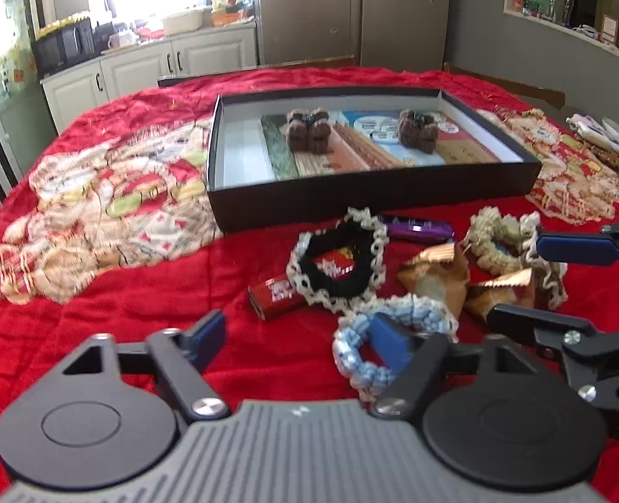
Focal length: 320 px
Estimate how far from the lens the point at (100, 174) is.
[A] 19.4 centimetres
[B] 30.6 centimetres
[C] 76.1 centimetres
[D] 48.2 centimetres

[B]

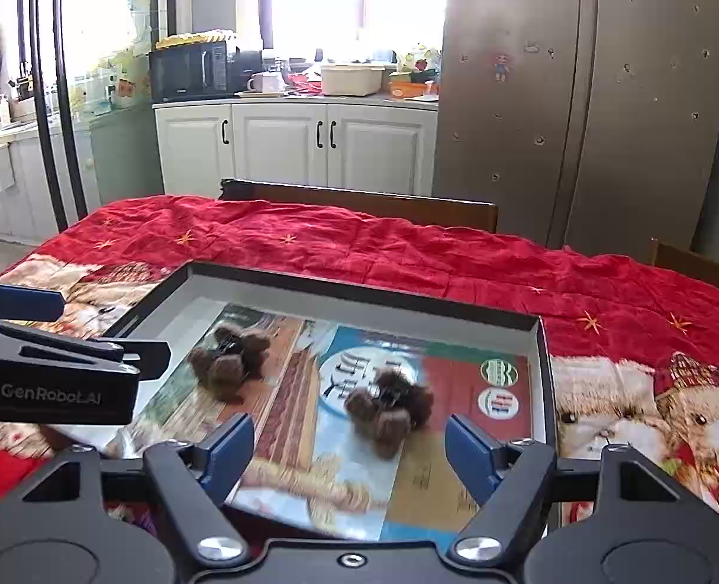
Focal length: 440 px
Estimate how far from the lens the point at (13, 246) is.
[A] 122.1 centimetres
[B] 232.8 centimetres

[B]

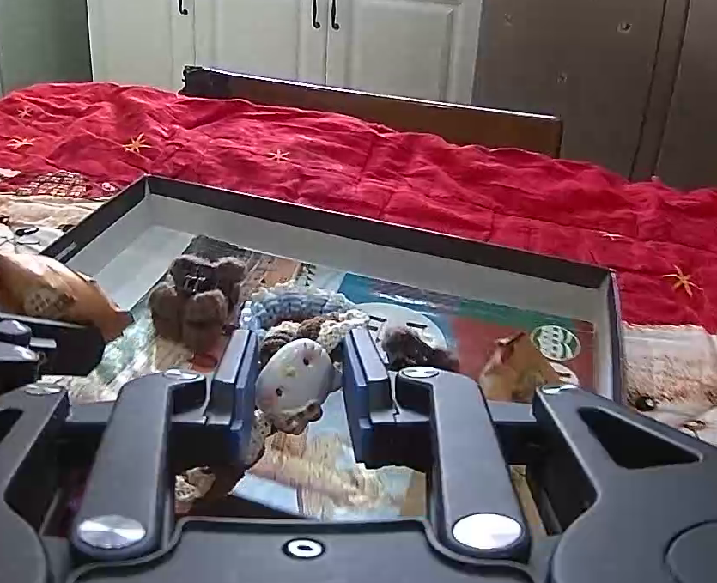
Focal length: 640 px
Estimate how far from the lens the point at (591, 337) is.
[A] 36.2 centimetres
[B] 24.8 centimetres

[A]

